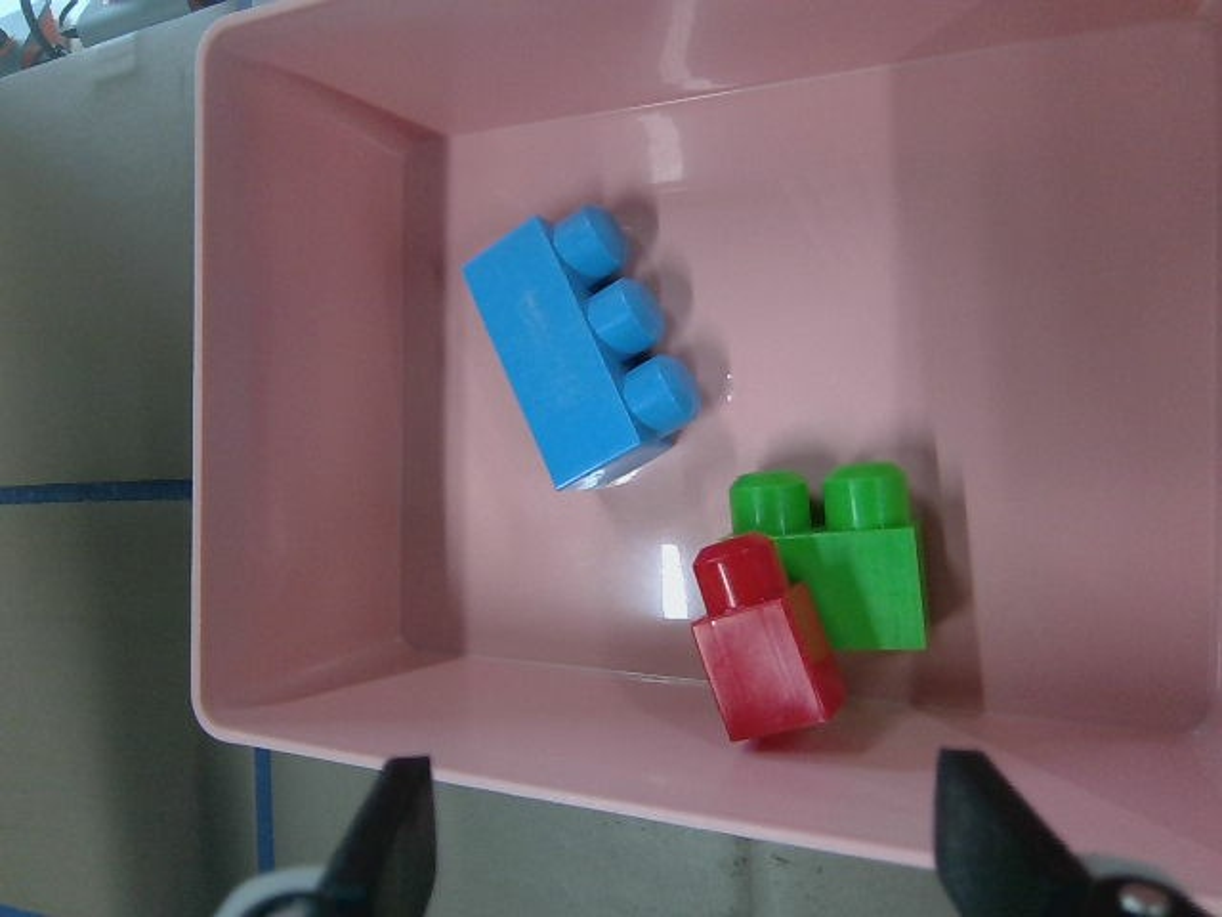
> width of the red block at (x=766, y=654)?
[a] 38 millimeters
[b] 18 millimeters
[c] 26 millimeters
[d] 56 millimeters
[a]
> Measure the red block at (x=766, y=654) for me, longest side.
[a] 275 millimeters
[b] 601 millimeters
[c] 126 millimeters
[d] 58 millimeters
[d]
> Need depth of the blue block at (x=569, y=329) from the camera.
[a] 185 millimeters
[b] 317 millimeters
[b]
